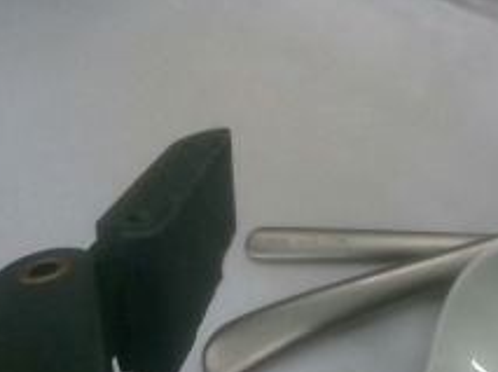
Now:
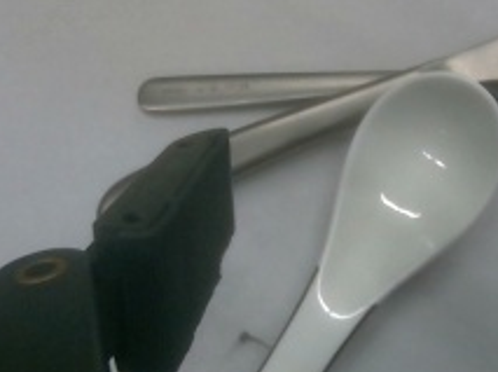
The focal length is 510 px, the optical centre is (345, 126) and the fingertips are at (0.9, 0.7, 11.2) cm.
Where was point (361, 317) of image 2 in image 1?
out of view
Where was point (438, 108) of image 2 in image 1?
out of view
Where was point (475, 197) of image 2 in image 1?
out of view
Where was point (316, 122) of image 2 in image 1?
[410, 279]
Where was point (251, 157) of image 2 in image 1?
[348, 311]
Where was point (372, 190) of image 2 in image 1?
[464, 355]
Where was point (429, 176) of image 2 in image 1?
out of view
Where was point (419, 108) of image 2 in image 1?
out of view
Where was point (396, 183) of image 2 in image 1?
[487, 350]
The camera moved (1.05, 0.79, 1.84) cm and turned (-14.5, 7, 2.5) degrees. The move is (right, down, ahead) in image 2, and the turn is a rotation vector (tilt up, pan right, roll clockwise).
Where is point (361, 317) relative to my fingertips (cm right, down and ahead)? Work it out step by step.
Match in image 1: out of view, so can't triangulate
Depth by eye ≈ 14.1 cm
Right of the camera = (x − centre x) × depth ÷ focal length = (361 − 345) × 14.1 ÷ 510 = 0.4 cm
Down from the camera = (y − centre y) × depth ÷ focal length = (317 − 126) × 14.1 ÷ 510 = 5.3 cm
Offset = (right, down, depth) − fingertips = (0.4, 5.3, 14.1) − (0.9, 0.7, 11.2) = (-0.5, 4.6, 2.9) cm
Between the fingers? no
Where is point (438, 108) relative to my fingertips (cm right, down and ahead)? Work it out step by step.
Match in image 1: out of view, so can't triangulate
Depth by eye ≈ 15.0 cm
Right of the camera = (x − centre x) × depth ÷ focal length = (438 − 345) × 15.0 ÷ 510 = 2.7 cm
Down from the camera = (y − centre y) × depth ÷ focal length = (108 − 126) × 15.0 ÷ 510 = -0.5 cm
Offset = (right, down, depth) − fingertips = (2.7, -0.5, 15.0) − (0.9, 0.7, 11.2) = (1.8, -1.2, 3.8) cm
Between the fingers? no
